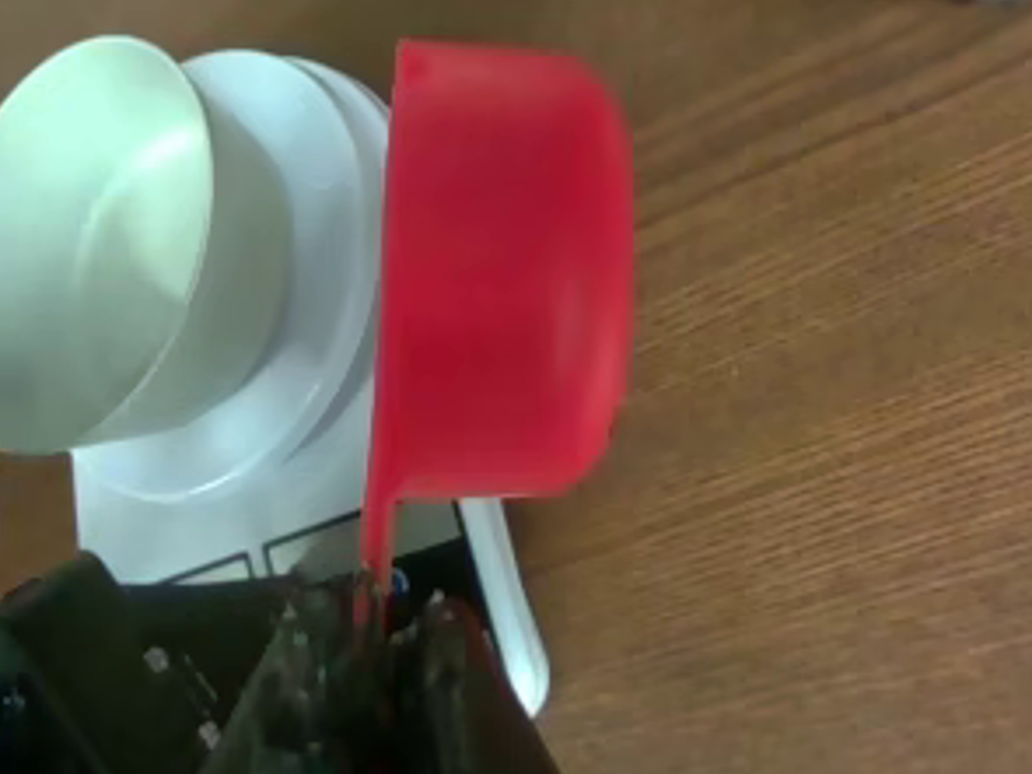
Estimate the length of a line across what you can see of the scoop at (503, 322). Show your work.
Real size ≈ 2.2 cm
Opposite edges: (380, 314), (628, 331)
Size in pixels = sqrt((628 - 380)^2 + (331 - 314)^2) = 249 px
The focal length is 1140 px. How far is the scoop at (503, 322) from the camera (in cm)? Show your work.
Depth = focal length * real size / size in pixels = 1140 * 2.2 / 249 = 10.1 cm
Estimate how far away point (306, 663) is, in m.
0.078
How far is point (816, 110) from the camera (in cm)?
28.7
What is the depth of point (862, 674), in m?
0.249
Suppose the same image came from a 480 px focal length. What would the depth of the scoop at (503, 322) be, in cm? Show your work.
Depth = focal length * real size / size in pixels = 480 * 2.2 / 249 = 4.2 cm
